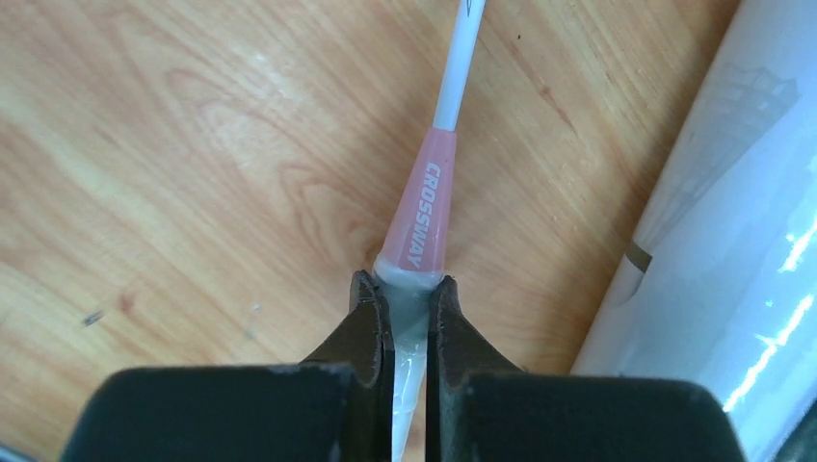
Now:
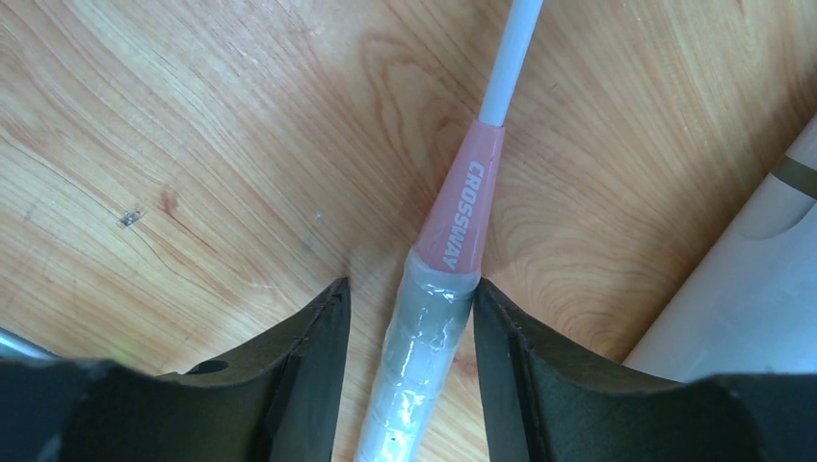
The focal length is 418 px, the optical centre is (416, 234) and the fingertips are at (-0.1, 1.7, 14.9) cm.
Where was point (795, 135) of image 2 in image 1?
[636, 221]
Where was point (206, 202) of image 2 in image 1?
[159, 301]
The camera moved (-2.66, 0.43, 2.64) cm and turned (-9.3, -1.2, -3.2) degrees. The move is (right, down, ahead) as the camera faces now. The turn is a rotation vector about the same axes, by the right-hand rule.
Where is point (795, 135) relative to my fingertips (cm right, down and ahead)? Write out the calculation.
Same point in image 1: (636, 221)
Lens distortion: small
With the camera's turn undone = (636, 221) rotated by (9.3, 1.2, 3.2) degrees = (653, 165)
Disparity in x = 653 - 795 = -142 px
Pixels from centre = 653 - 416 = 237 px
Depth = (focal length * move right - pixels from centre * move ahead) / disparity = (418 * (-2.66) - 237 * 2.64) / (-142) = (-1111.88 - 625.68) / (-142) = -1737.56 / (-142) = 12.2 cm
Right of the camera ~ 11.2 cm
Down from the camera ~ -3.0 cm
From the fingertips = (right, down, depth) - fingertips = (11.2, -3.0, 12.2) - (-0.1, 1.7, 14.9) = (11.3, -4.7, -2.7) cm
Would the fingertips close on that exact spot? no
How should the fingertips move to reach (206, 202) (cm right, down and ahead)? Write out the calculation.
Same point in image 1: (159, 301)
Lens distortion: small
With the camera's turn undone = (159, 301) rotated by (9.3, 1.2, 3.2) degrees = (172, 218)
Disparity in x = 172 - 206 = -34 px
Pixels from centre = 172 - 416 = -244 px
Depth = (focal length * move right - pixels from centre * move ahead) / disparity = (418 * (-2.66) - (-244) * 2.64) / (-34) = (-1111.88 - (-644.16)) / (-34) = -467.72 / (-34) = 13.8 cm
Right of the camera = (x - centre x) * depth / focal length = (206 - 416) * 13.8 / 418 = -6.9 cm
Down from the camera = (y - centre y) * depth / focal length = (202 - 234) * 13.8 / 418 = -1.1 cm
From the fingertips = (right, down, depth) - fingertips = (-6.9, -1.1, 13.8) - (-0.1, 1.7, 14.9) = (-6.8, -2.8, -1.1) cm
Would the fingertips close on that exact spot? no
